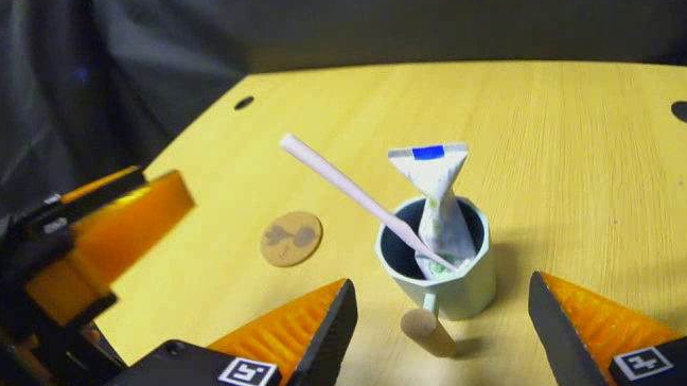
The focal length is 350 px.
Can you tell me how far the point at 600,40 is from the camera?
1.213 ft

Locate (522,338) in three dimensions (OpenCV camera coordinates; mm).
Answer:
(125, 135, 215)

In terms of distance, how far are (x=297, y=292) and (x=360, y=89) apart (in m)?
0.426

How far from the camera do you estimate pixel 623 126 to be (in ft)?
0.989

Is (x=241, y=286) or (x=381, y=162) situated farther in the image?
(x=381, y=162)

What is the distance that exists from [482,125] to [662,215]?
0.853 feet

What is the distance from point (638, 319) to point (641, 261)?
193mm

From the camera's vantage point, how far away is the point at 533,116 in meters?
0.381

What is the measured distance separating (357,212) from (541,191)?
0.654 ft

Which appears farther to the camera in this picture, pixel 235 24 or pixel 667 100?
pixel 235 24

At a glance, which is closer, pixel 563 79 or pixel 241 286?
pixel 241 286

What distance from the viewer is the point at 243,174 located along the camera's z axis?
529 millimetres

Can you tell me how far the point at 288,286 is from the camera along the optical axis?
344 mm

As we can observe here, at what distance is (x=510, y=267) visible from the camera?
26.3 cm

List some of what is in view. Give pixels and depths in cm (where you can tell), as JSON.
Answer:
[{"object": "pink toothbrush", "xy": [350, 190]}, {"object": "round cork coaster", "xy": [291, 237], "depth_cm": 39.0}, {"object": "wooden handle", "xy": [427, 331], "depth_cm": 17.1}, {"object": "white toothpaste tube", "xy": [434, 193], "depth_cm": 18.8}, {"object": "yellow desktop", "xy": [609, 175], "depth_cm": 27.3}, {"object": "pale blue cup", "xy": [468, 296], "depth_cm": 20.5}]

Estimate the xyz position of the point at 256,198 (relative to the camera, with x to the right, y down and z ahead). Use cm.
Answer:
(-12.4, 1.2, 47.0)

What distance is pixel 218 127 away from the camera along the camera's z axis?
2.311ft

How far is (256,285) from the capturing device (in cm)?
36.1
